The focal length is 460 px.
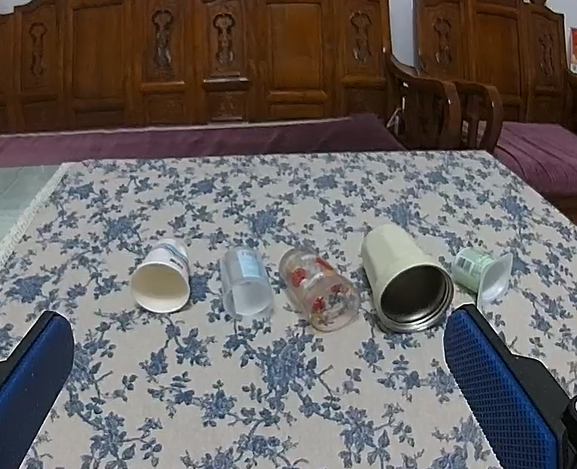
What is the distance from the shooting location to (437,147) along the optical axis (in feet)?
3.892

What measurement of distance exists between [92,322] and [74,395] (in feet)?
0.377

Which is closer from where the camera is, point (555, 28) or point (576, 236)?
point (576, 236)

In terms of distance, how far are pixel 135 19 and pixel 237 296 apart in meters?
1.319

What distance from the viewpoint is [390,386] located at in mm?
452

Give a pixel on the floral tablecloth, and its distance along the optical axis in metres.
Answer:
(262, 424), 0.411 metres

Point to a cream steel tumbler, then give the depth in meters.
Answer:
[405,281], 0.514 meters

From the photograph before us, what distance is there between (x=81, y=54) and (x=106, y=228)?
1086 mm

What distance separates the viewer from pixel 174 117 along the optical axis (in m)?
1.558

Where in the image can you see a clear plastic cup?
(244,282)

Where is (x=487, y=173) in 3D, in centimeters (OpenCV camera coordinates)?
(42.7, -12.1, 92.2)

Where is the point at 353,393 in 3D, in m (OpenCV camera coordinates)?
(0.067, 0.161, 0.445)

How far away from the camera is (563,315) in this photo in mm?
528

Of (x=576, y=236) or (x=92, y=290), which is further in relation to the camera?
(x=576, y=236)

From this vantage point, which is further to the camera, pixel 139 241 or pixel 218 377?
pixel 139 241

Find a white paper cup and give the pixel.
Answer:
(162, 286)

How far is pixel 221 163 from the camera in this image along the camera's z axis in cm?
94.6

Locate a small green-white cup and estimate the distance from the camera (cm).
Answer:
(481, 271), 53.7 cm

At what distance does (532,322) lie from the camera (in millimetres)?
523

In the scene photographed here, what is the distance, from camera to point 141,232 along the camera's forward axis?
0.701 meters

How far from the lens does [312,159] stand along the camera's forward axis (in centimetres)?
97.1

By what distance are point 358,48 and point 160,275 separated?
1305 millimetres
